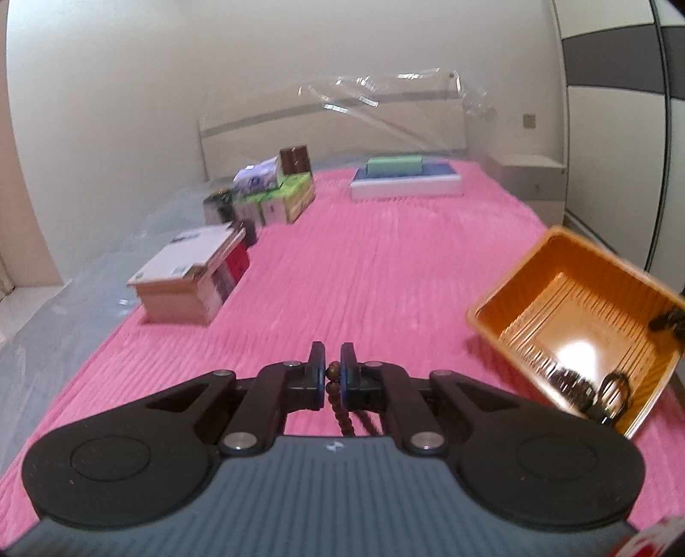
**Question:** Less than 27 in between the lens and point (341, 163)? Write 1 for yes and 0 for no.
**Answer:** 0

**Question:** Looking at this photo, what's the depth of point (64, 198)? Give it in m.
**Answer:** 0.867

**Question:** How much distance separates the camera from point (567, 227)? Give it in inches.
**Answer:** 62.9

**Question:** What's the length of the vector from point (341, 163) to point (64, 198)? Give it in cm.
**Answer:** 141.0

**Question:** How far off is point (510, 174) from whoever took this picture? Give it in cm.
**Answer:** 138.9

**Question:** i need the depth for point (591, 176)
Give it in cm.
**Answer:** 126.5

